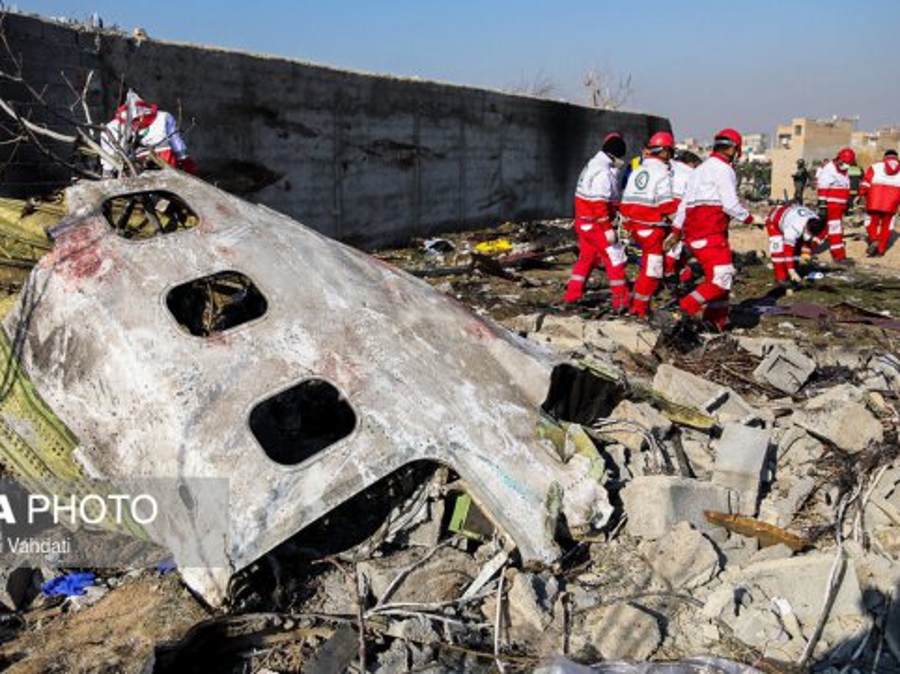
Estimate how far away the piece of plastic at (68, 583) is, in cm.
292.6
